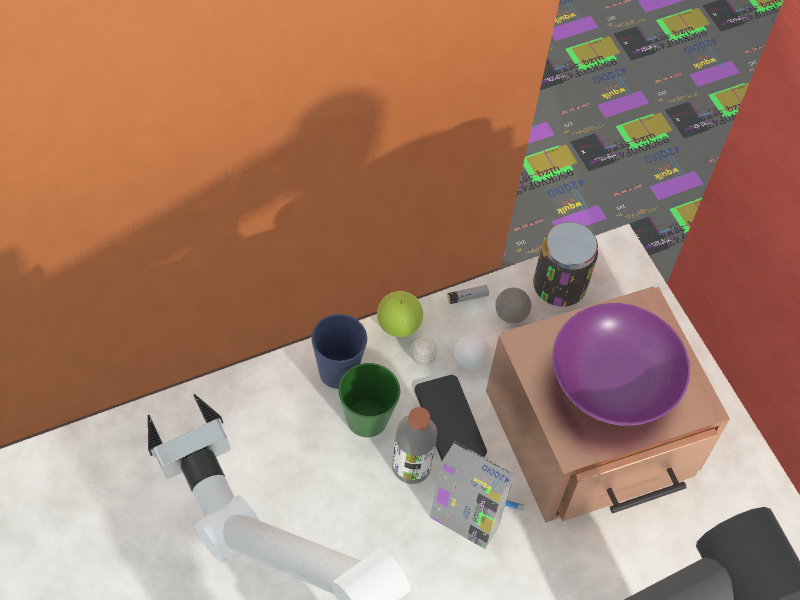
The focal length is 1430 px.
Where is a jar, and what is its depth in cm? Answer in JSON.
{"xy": [565, 264], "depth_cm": 219.2}
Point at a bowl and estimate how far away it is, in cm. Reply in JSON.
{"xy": [621, 364], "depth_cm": 204.4}
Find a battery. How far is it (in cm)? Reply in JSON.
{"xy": [468, 294], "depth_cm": 227.7}
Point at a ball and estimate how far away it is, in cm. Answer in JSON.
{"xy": [423, 350], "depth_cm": 219.3}
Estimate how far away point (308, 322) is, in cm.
291.8
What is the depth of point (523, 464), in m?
2.126
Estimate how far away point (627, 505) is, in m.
2.025
